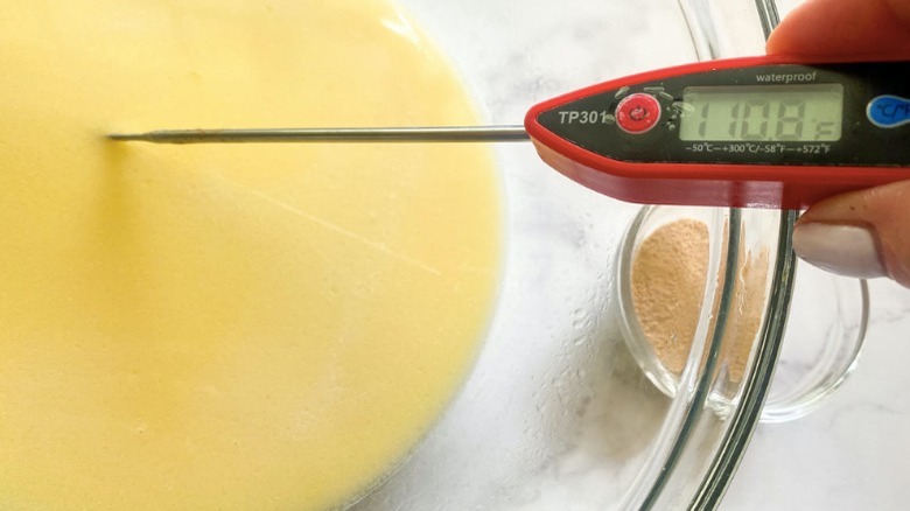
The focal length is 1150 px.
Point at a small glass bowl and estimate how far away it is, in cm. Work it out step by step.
Location: (804, 335)
Edge pixels: (617, 260), (855, 363)
Size in the image = sqrt((855 - 617)^2 + (363 - 260)^2) = 259 px
Physical size: about 6.0 cm
Distance from the camera = focal length * physical size / size in the image = 1150 * 6.0 / 259 = 26.6 cm
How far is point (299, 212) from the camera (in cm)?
25.5
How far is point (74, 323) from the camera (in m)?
0.243
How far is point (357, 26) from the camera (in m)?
0.272
